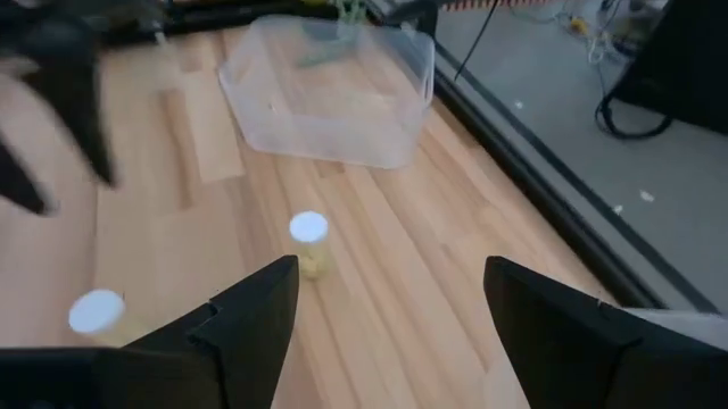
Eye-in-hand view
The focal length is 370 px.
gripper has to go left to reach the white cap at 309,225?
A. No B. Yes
B
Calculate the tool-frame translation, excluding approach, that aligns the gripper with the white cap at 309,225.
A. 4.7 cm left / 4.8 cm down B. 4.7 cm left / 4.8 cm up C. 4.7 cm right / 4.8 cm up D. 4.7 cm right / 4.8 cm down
A
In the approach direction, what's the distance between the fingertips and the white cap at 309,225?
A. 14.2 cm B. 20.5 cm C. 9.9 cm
A
